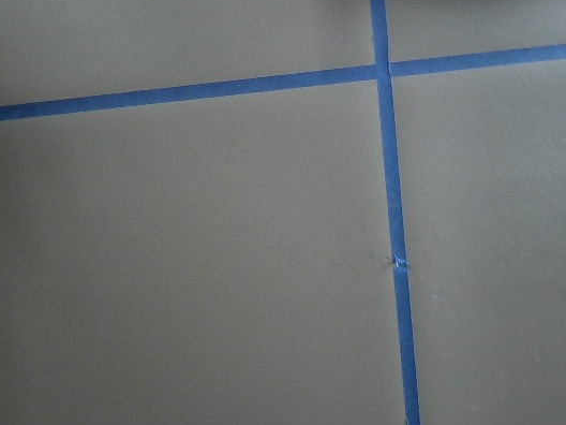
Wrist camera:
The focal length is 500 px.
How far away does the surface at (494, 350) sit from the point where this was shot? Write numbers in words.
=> three hundred fifty-nine millimetres
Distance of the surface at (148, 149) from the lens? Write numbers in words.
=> three hundred fifty-one millimetres
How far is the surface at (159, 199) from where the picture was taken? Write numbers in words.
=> three hundred fifty-five millimetres
